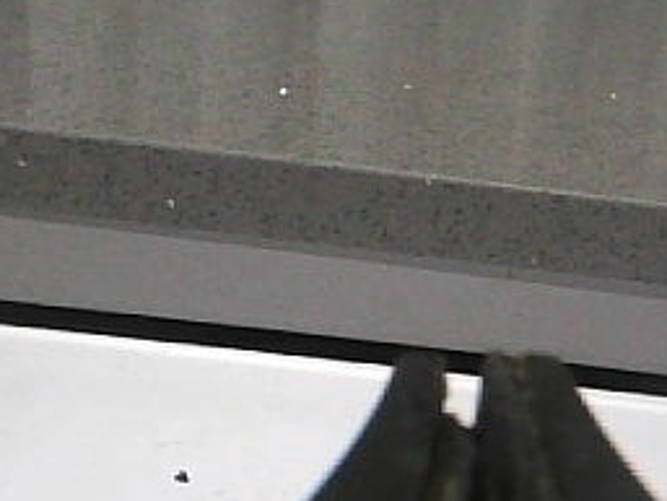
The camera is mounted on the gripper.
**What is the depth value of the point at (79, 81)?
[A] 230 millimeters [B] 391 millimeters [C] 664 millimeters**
[C] 664 millimeters

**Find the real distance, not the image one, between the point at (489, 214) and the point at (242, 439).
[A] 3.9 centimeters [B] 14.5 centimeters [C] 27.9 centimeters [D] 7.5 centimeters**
[B] 14.5 centimeters

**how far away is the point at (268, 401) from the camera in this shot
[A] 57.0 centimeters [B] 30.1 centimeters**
[A] 57.0 centimeters

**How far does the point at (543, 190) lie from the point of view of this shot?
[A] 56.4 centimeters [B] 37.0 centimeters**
[A] 56.4 centimeters

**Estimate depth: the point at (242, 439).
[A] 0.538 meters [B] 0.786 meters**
[A] 0.538 meters

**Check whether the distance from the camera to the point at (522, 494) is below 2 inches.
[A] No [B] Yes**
[A] No

